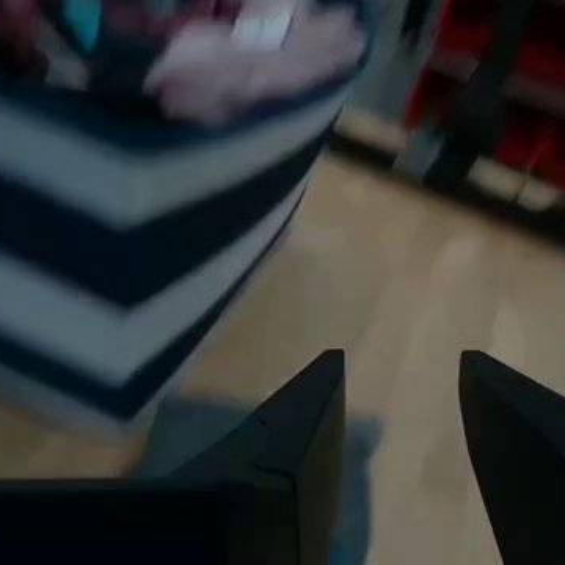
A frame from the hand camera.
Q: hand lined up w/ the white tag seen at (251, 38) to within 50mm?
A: No.
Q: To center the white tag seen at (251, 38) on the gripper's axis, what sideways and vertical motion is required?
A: Shift 78mm left and 94mm up.
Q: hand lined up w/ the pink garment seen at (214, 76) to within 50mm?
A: No.
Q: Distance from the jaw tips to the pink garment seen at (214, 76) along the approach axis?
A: Something like 234mm.
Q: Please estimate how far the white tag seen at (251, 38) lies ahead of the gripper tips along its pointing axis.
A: Around 256mm forward.
